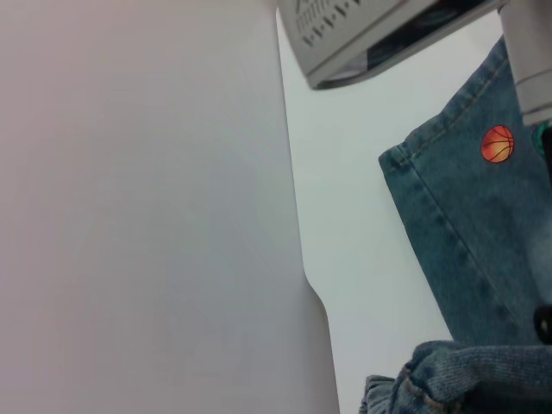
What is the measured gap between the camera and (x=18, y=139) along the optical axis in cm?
30.1

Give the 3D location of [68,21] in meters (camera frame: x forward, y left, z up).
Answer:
(0.336, 0.128, 0.119)

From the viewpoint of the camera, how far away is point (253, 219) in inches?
15.56

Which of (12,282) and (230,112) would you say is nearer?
(12,282)

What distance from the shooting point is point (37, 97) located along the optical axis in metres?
0.314

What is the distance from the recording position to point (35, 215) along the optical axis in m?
0.299

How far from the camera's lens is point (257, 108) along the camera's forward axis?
42.4cm

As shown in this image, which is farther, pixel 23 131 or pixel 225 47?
pixel 225 47

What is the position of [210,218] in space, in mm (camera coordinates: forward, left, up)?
(371, 42, -6)

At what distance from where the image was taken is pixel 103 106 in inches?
13.33

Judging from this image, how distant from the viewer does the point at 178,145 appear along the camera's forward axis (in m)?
0.368

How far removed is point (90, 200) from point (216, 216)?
90mm

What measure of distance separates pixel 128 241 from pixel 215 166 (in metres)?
0.090

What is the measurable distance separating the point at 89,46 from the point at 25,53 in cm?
4.1

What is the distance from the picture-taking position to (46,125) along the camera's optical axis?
0.313 m

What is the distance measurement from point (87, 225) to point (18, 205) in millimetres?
39

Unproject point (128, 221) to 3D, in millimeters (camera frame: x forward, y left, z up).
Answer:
(333, 90, -7)

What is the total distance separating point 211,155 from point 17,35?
0.143 m

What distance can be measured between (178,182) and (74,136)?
7.3cm

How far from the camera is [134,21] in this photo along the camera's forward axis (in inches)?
14.48
